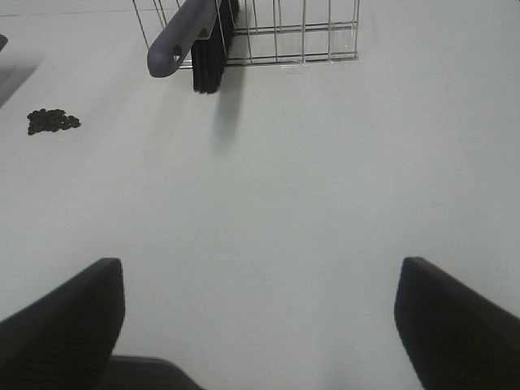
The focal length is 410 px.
Along the approach vector, what's the offset from the TCP to the brush handle at [184, 36] in centimeters?
Answer: 34.2 centimeters
To aim at the brush handle at [184, 36], where should the TCP go, across and up or down in centimeters?
Answer: left 7.1 centimeters and up 6.1 centimeters
